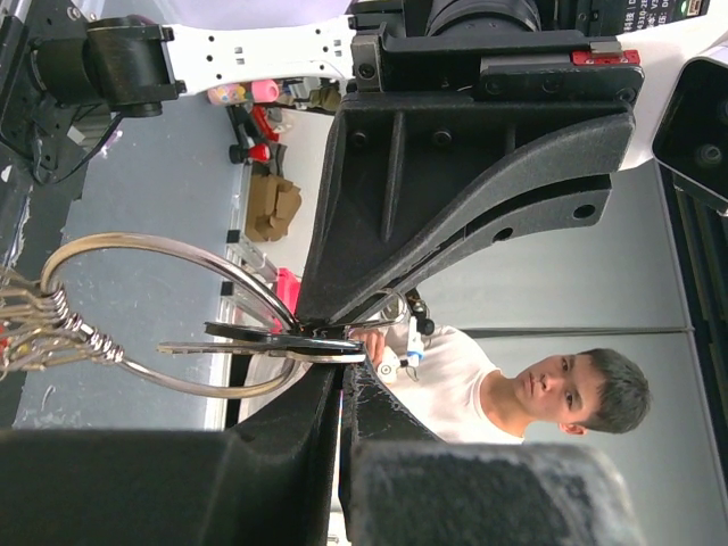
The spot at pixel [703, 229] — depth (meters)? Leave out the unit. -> 2.823
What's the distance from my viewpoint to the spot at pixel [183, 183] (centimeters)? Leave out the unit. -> 73.4
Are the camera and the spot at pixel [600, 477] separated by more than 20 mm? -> yep
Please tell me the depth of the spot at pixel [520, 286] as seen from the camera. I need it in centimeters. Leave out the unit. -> 302.1
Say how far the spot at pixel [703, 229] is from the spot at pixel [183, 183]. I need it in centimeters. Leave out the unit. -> 323.4
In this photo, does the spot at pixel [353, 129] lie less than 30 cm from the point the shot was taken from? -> yep
